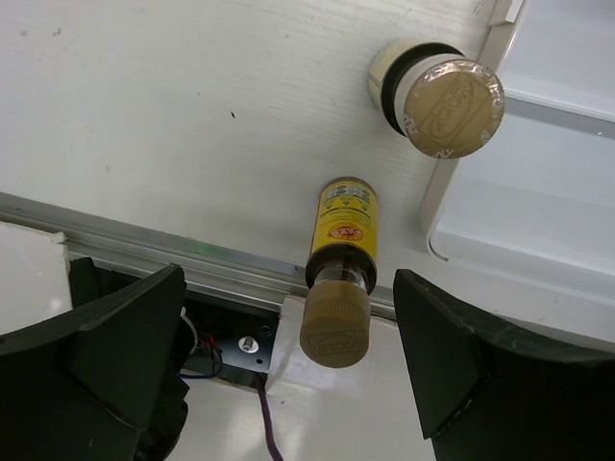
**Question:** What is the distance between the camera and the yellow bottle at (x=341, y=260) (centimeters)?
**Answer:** 18.1cm

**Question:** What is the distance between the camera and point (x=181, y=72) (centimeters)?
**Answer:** 26.0cm

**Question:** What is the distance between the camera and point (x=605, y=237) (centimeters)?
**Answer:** 26.2cm

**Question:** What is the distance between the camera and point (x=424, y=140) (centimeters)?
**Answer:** 11.1cm

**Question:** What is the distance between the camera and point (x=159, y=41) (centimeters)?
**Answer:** 25.3cm

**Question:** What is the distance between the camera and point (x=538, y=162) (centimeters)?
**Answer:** 24.5cm

